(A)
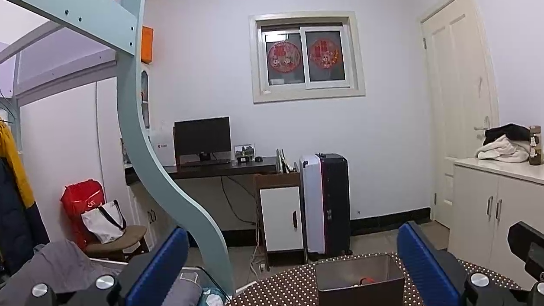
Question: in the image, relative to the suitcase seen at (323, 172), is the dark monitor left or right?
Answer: left

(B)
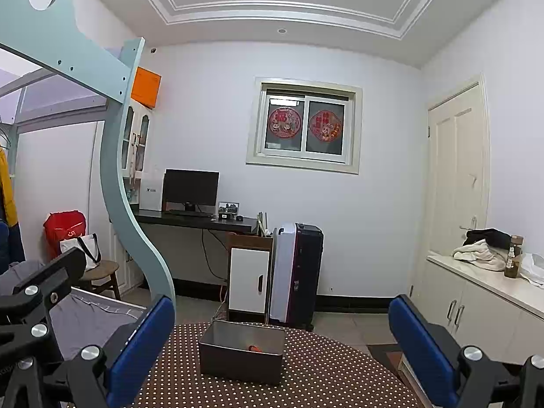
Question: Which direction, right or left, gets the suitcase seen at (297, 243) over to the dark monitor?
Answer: left

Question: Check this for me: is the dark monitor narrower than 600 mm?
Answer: Yes

